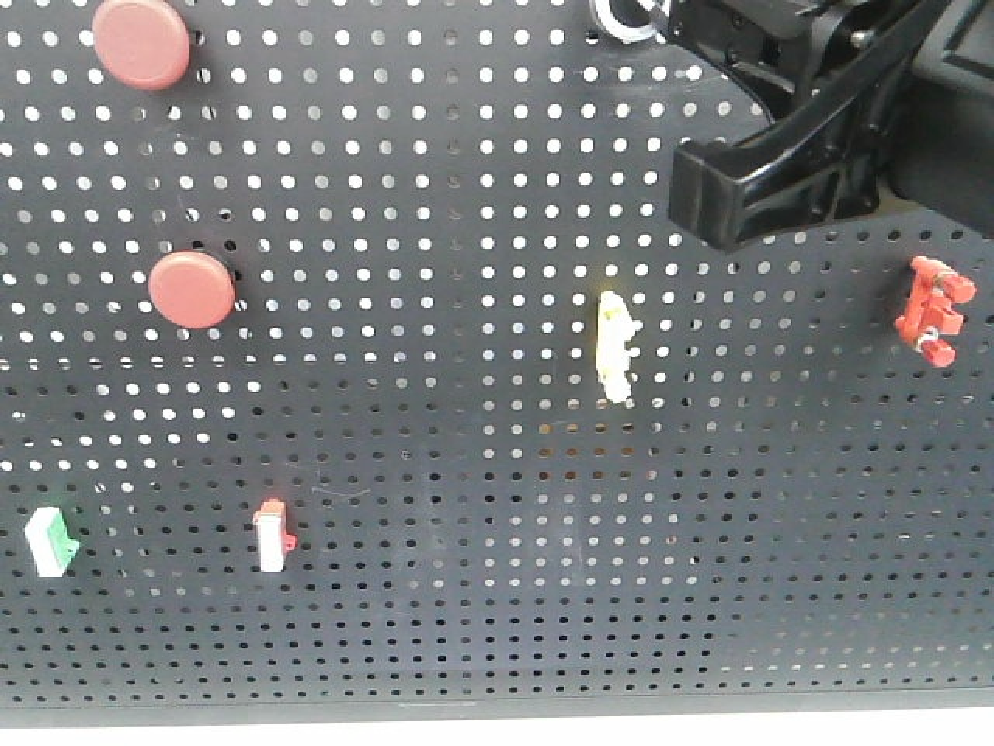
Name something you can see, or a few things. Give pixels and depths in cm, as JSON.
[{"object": "black perforated pegboard panel", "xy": [357, 356], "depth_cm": 40.7}, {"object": "upper red push button", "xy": [143, 44], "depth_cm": 31.6}, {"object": "large red push button", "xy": [191, 289], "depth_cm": 36.4}]
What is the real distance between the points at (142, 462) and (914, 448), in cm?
44.5
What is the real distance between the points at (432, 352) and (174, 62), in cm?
17.9
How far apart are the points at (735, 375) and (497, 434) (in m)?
0.14
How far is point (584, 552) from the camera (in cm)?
46.9
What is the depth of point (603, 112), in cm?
35.7
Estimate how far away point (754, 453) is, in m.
0.45
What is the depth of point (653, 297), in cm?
39.7
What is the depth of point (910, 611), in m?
0.50
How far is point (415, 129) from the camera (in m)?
0.36
